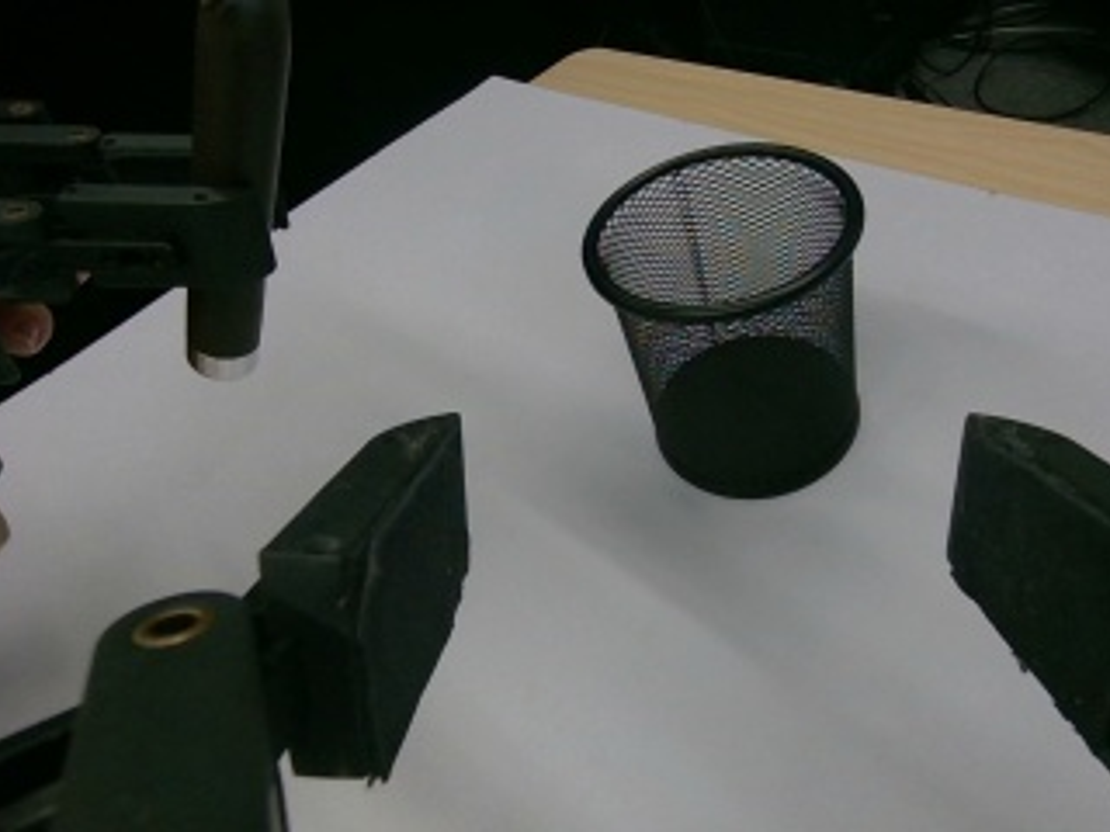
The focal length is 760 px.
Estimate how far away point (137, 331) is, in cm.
46.1
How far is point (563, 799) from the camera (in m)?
0.231
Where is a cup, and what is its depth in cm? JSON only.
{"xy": [723, 234], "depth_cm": 29.1}
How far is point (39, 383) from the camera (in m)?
0.446
